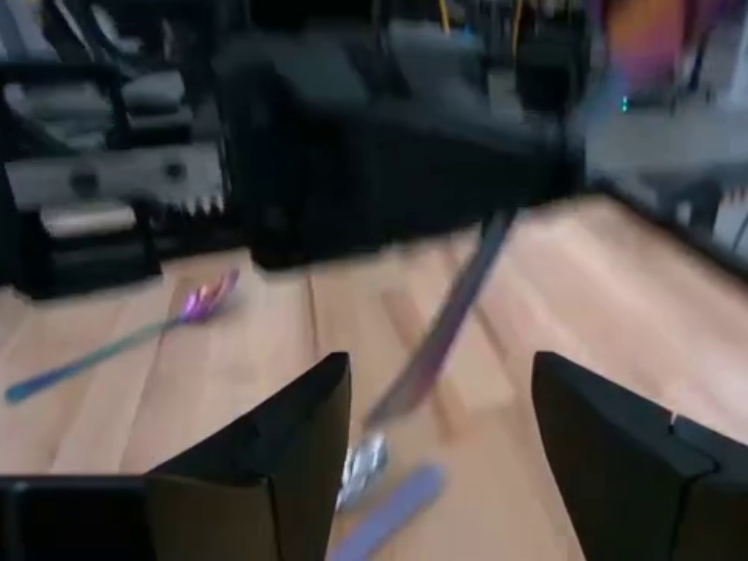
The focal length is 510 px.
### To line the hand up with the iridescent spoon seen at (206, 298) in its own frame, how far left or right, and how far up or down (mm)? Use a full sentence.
Move the gripper 195 millimeters to the left and 124 millimeters down.

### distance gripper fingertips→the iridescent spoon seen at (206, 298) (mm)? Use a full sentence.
The gap from the gripper tips to the iridescent spoon seen at (206, 298) is around 414 millimeters.

